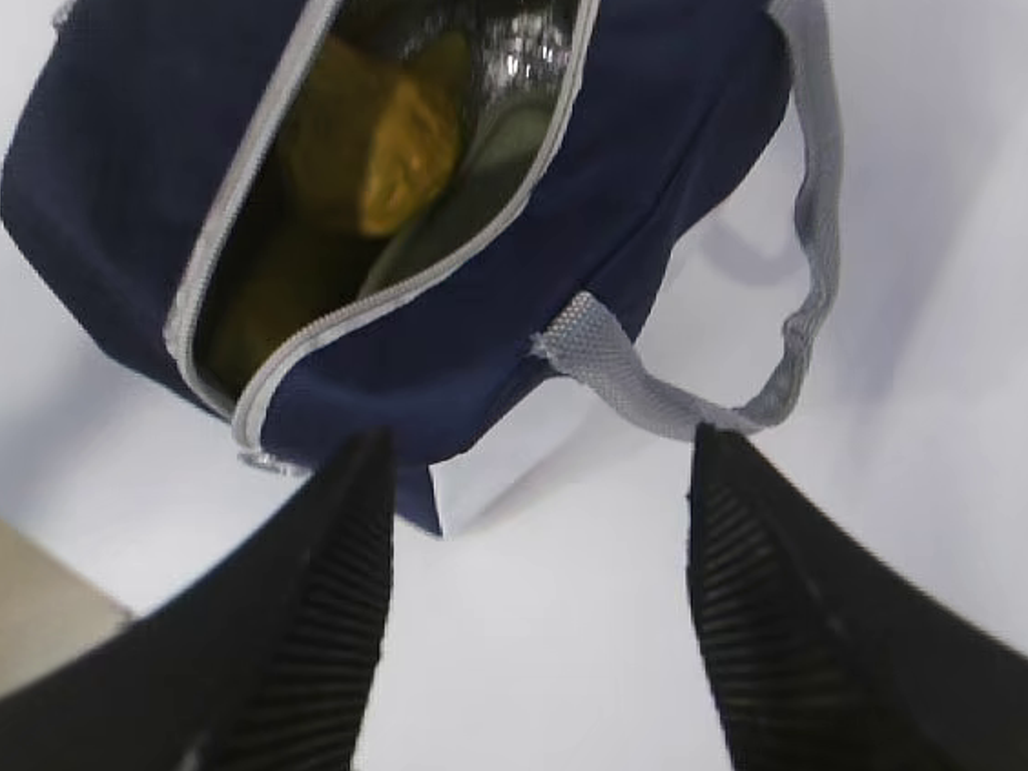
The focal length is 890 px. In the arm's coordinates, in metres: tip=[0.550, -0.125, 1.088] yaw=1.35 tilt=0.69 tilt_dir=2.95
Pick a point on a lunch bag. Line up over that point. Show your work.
Lunch bag: at (669, 101)
Going straight down, the gripper lands at: (540, 526)
Gap right in the image ≈ 0.035 m
Gap up in the image ≈ 0.105 m
Image right, in the arm's axes = (cos(yaw), sin(yaw)) = (cos(1.35), sin(1.35)) = (0.219, 0.976)
Image up, in the arm's axes = (-sin(yaw), cos(yaw)) = (-0.976, 0.219)
Move = gap right × image right + gap up × image up = 0.035 × (0.219, 0.976) + 0.105 × (-0.976, 0.219) = (-0.095, 0.057) m
New position = tip + move = (0.550, -0.125) + (-0.095, 0.057) = (0.455, -0.068) m
Distance to move = √((-0.095)² + 0.057²) = 0.111 m
Lined up already (within 0.02 m)? 0.111 ≥ 0.02, so no
